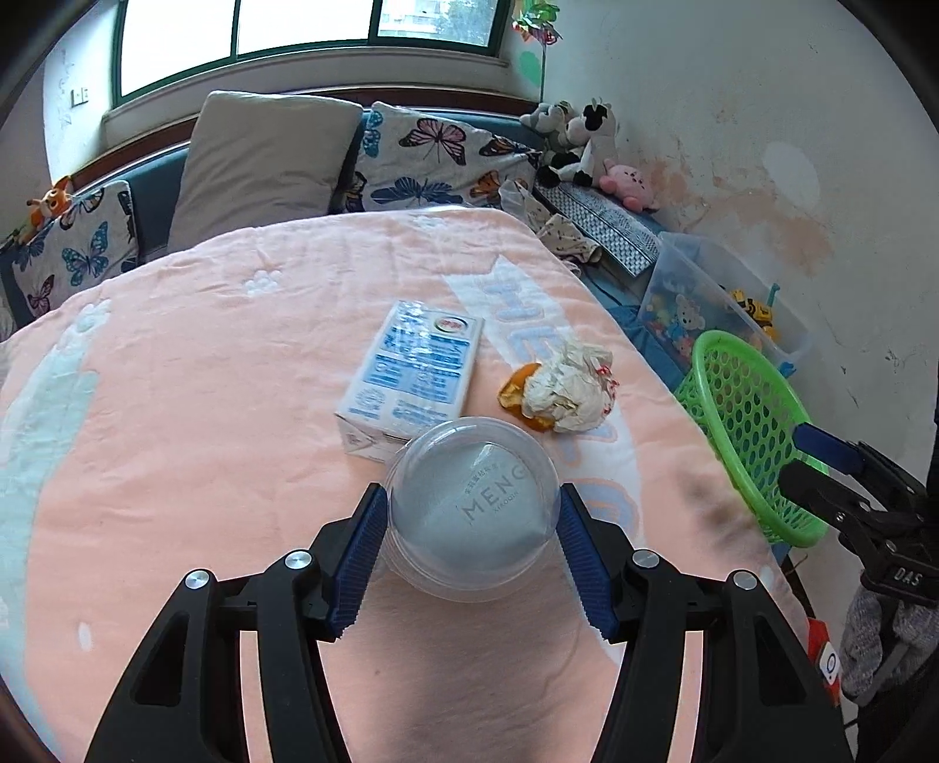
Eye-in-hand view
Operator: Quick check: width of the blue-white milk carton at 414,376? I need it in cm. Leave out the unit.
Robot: 6.4
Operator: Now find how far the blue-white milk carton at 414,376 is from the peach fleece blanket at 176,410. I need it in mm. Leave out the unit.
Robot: 187
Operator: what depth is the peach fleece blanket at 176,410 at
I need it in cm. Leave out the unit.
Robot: 20.4
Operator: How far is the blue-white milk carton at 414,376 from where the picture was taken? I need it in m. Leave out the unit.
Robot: 0.203
